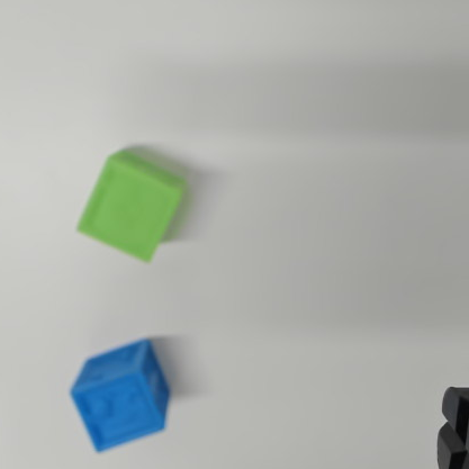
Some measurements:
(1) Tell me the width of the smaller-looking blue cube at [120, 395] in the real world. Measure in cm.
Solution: 7.3 centimetres.
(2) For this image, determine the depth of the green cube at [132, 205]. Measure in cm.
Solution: 37.5 centimetres.
